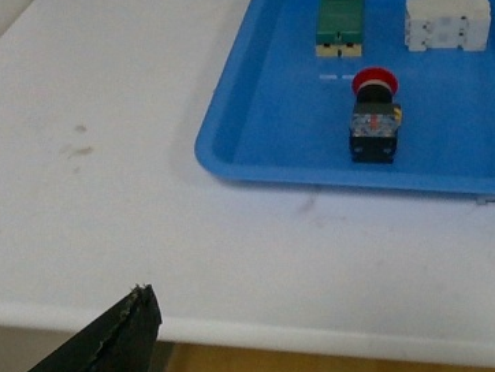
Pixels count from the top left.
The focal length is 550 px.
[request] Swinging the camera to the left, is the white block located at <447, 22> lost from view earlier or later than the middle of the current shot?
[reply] earlier
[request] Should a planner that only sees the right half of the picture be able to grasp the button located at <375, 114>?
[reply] yes
